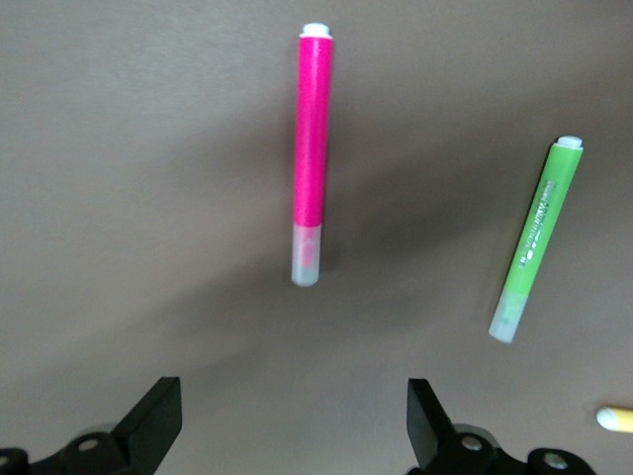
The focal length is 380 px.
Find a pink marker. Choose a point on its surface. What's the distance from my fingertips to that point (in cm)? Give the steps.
Where the fingertips would meet: pixel (295, 386), depth ≈ 16.4 cm
Pink marker: pixel (315, 40), depth ≈ 17.2 cm
Ahead = object depth - fingertip depth = 17.2 - 16.4 = 0.8 cm
Right of the fingertips ≈ 0.8 cm
Down from the fingertips ≈ -15.3 cm
Distance = √(ahead² + right² + down²) = √(0.8² + 0.8² + (-15.3)²) = 15.3 cm
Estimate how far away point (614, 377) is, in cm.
29.4
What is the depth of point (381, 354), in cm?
25.9
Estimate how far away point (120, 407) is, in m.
0.25
